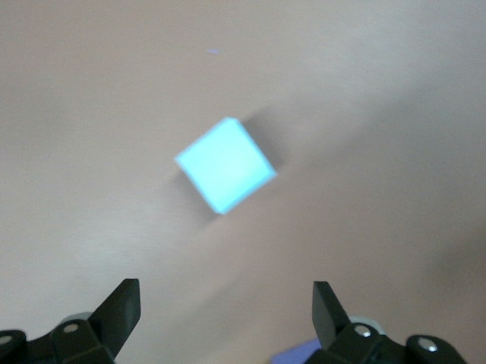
sideways and up-down end effector shift to the light blue block located at (223, 163)	1 cm to the left, 7 cm up
gripper advance to level with the light blue block located at (223, 163)	10 cm
